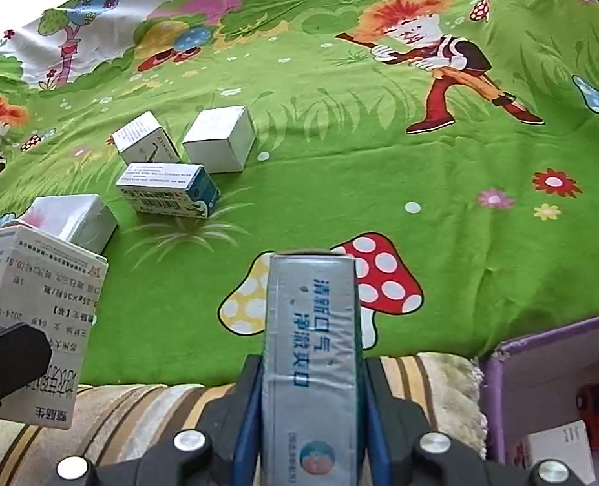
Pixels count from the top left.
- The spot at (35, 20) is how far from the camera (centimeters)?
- roughly 52.8 centimeters
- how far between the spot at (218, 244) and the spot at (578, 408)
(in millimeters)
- roughly 288 millimeters
